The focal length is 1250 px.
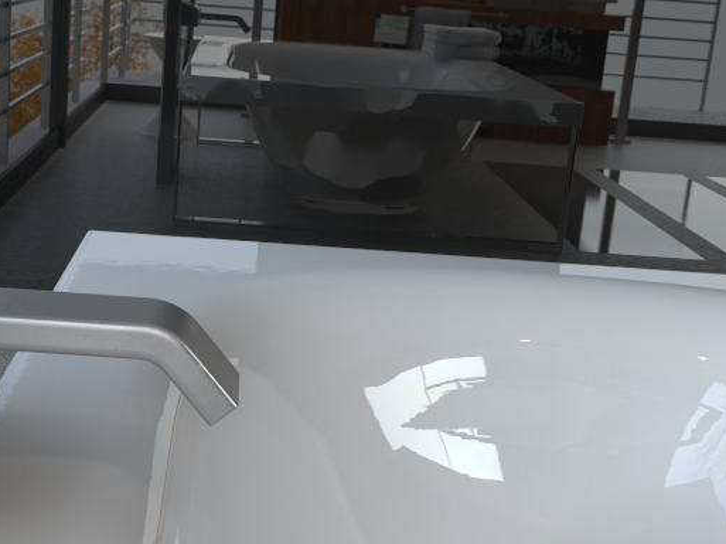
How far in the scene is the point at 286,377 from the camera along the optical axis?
1526mm

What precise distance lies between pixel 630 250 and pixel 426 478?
159 cm

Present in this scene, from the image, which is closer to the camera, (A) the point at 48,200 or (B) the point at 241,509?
(B) the point at 241,509

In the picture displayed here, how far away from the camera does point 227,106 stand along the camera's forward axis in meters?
2.93

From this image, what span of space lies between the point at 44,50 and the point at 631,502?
5.88 ft

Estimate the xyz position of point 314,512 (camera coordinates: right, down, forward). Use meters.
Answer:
(-0.06, 0.29, 1.51)

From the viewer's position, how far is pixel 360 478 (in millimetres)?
1584

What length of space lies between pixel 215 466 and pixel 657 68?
2.03m

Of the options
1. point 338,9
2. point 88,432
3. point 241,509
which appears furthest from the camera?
point 338,9

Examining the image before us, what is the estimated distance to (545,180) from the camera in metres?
3.03

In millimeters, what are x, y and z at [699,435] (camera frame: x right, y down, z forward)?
(438, 214, 1690)

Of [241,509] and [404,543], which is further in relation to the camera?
[404,543]

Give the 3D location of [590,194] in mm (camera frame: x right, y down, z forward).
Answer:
(539, -184, 3052)

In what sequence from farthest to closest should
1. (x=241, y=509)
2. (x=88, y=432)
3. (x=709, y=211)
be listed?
(x=709, y=211) > (x=241, y=509) > (x=88, y=432)

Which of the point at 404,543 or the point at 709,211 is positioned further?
the point at 709,211

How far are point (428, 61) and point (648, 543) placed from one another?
1.53m

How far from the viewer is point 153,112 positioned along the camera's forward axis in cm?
291

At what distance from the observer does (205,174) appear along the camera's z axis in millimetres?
2960

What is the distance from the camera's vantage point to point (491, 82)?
2.97m

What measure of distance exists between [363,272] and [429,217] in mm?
1355

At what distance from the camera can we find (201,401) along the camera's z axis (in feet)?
2.81

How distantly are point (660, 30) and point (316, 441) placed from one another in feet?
5.83

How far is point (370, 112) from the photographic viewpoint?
296 centimetres
